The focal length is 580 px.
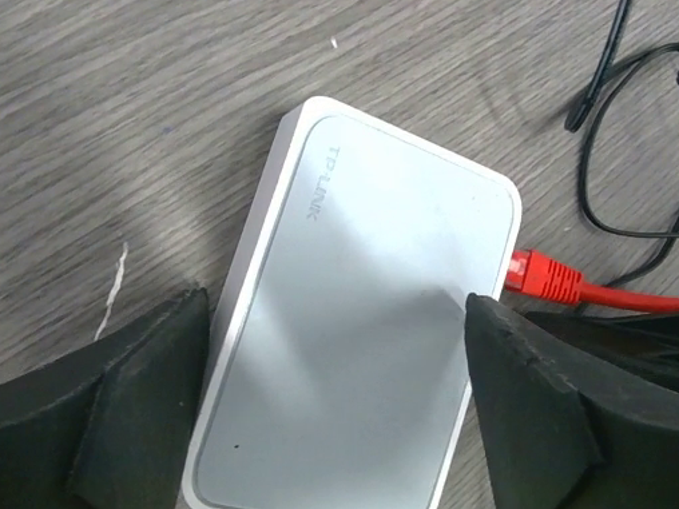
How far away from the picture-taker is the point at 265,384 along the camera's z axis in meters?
0.136

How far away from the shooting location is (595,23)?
201 millimetres

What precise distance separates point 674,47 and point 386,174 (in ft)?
0.491

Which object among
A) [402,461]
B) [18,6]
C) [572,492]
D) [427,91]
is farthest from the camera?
[427,91]

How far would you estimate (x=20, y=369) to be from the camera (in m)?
0.137

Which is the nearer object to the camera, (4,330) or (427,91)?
(4,330)

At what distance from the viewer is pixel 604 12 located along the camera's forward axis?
20.2 centimetres

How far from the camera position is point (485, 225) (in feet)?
0.512

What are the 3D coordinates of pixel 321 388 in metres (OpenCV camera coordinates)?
(-0.004, 0.032, 0.142)

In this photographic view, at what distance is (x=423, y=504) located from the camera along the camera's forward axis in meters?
0.156

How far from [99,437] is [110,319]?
67mm

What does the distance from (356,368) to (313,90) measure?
77mm

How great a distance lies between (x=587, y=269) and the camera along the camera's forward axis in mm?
206

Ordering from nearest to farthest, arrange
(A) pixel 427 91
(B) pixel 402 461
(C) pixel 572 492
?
(C) pixel 572 492
(B) pixel 402 461
(A) pixel 427 91

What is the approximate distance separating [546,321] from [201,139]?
11.7 cm

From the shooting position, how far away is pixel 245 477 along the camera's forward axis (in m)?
0.137

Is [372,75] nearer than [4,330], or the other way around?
[4,330]

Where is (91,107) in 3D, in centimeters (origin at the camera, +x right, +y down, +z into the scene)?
(-6.0, -3.6, 13.9)

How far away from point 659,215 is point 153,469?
0.662ft

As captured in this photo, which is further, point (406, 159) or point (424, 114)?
point (424, 114)

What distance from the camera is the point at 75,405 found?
7.7cm

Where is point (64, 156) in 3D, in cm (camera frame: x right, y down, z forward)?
(-6.6, -2.3, 13.8)

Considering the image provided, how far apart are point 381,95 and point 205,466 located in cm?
11.1
